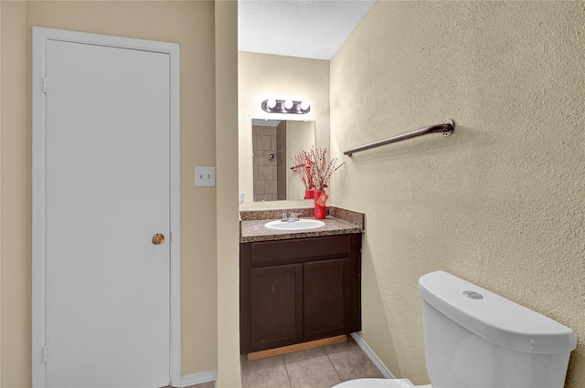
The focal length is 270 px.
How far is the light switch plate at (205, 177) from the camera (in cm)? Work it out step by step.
Endpoints: (194, 176), (215, 176)
Actual span ≈ 12.3 cm
Apparent span = 215 - 194 = 21 px
Distance = focal length · actual span / apparent span = 270 · 12.3 / 21 = 158.1 cm
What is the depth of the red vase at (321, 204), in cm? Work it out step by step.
Endpoints: (321, 189), (321, 220)
Actual span ≈ 25.7 cm
Apparent span = 220 - 189 = 31 px
Distance = focal length · actual span / apparent span = 270 · 25.7 / 31 = 223.8 cm
